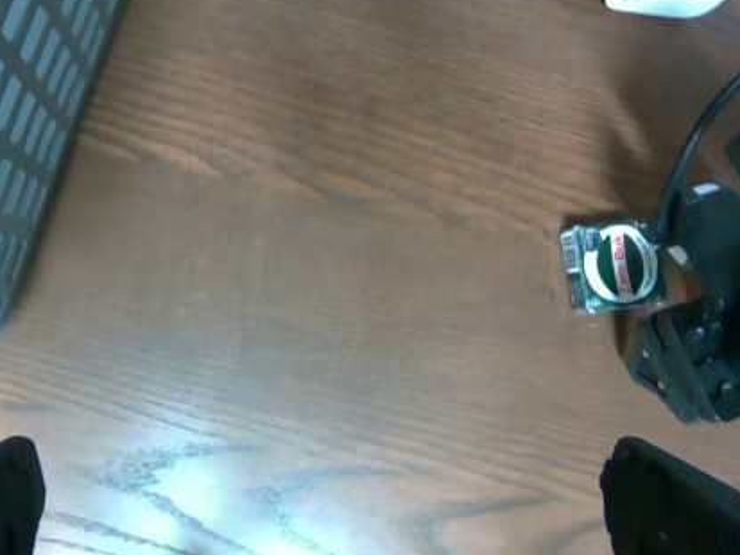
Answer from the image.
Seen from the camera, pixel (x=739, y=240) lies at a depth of 35 cm.
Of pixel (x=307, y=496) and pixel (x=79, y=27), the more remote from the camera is pixel (x=307, y=496).
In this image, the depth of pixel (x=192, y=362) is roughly 40 cm.
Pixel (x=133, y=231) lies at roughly 40 cm from the camera.
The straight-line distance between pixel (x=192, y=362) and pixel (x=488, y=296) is 22 cm.
